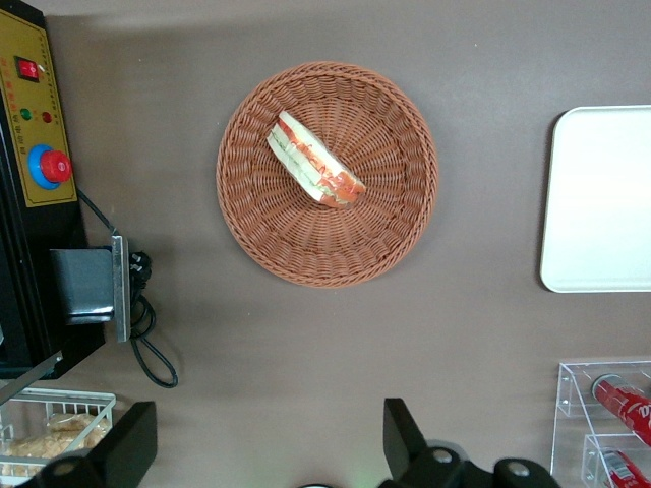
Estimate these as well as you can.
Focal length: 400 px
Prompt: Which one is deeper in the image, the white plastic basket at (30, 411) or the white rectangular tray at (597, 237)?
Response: The white plastic basket.

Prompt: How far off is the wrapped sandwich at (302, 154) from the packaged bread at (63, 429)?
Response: 591 millimetres.

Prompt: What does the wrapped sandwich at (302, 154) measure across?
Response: 53 millimetres.

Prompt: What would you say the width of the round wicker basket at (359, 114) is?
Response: 288 millimetres.

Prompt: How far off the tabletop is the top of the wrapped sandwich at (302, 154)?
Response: 124 millimetres.

